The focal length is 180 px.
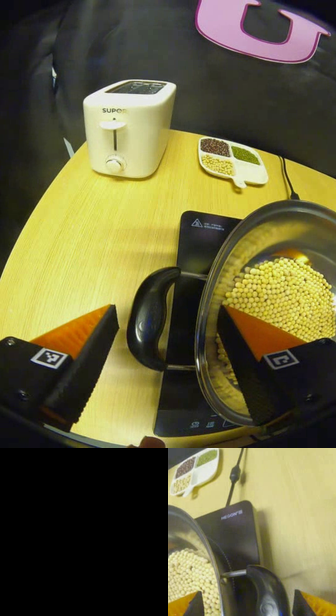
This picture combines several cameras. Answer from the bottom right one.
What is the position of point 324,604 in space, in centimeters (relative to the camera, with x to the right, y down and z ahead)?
(5.7, 6.5, 11.9)

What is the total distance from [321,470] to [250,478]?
0.471 ft

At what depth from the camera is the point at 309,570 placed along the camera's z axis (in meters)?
0.215

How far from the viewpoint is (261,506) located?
0.296 m

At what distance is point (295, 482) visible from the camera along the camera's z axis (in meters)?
0.286

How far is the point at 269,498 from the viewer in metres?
0.297

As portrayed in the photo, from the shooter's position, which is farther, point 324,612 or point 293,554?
point 293,554

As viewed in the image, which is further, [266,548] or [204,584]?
[266,548]

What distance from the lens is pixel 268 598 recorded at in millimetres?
101

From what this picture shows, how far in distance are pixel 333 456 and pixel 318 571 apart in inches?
9.34

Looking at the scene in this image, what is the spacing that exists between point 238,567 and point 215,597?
0.049m

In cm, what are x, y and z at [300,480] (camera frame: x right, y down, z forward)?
(8.6, -10.1, 28.4)

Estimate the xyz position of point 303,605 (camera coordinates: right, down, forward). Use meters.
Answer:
(0.041, 0.066, 0.123)

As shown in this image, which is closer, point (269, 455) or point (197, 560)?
point (197, 560)

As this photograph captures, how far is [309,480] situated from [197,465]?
308 millimetres

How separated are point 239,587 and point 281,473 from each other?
24.3cm

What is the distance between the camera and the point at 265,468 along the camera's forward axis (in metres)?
0.335

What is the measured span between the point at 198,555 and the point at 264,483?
7.63 inches

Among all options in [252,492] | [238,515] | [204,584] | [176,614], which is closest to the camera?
[176,614]

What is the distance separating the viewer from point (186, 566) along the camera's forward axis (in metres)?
0.225

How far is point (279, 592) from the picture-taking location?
10.4 centimetres

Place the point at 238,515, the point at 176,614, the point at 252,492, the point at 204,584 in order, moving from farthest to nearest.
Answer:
the point at 252,492 > the point at 238,515 > the point at 204,584 > the point at 176,614

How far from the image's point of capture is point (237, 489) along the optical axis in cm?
34.3
